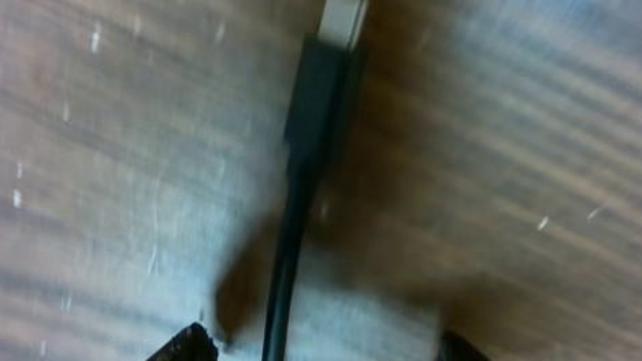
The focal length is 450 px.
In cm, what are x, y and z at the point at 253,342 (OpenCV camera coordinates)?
(-1.6, 3.8, 10.4)

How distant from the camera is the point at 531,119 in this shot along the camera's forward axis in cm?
7.9

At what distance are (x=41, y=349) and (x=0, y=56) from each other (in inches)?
2.88

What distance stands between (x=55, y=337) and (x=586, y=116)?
0.428 ft

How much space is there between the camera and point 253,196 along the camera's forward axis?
0.302 feet

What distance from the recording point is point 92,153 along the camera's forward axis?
0.094 m

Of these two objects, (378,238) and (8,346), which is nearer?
(378,238)

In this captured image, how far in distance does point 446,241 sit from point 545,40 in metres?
0.041

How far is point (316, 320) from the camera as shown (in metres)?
0.099

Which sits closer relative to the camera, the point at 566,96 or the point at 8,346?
the point at 566,96

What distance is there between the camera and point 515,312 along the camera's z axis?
0.092 meters

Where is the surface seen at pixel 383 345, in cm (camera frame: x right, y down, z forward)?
(1.4, 3.7, 9.9)

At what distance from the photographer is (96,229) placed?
0.329ft

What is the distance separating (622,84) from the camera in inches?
2.96

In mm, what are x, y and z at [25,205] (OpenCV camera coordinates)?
(-67, 6, 101)

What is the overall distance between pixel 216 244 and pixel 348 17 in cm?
5.4

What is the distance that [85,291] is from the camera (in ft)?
0.349

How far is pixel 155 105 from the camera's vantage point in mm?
89

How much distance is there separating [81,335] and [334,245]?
2.76 inches

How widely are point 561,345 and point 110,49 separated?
0.363 feet
